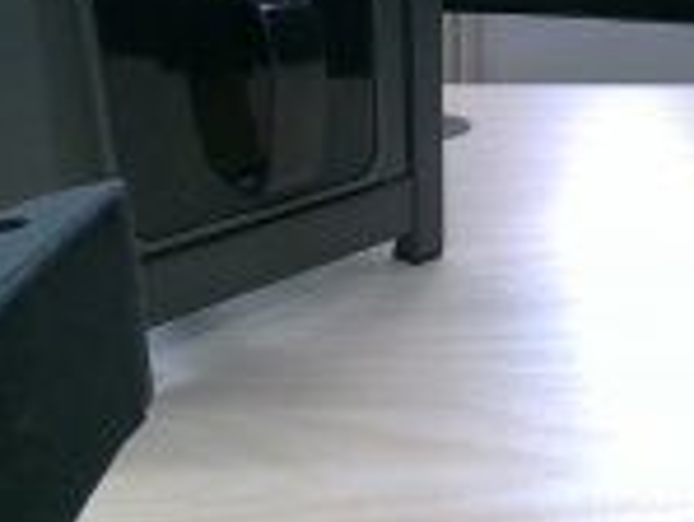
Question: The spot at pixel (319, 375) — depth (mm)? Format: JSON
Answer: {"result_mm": 188}

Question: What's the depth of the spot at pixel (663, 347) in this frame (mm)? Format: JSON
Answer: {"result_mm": 188}

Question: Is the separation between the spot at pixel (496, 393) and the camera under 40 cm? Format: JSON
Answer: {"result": true}

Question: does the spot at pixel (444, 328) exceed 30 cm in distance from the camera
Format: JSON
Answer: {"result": false}

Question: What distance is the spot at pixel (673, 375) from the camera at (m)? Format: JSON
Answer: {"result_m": 0.178}

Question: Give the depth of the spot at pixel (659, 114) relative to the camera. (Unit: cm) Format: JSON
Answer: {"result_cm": 35.8}

